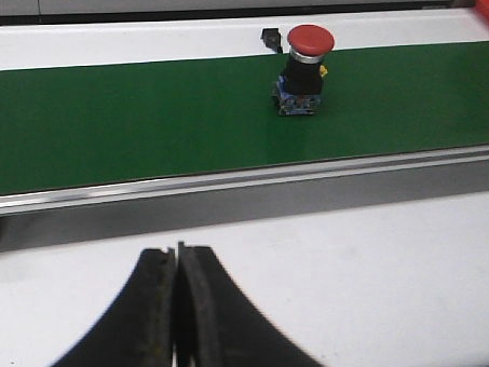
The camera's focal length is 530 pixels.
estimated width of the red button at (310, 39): 4 cm
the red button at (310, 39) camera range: 42 cm
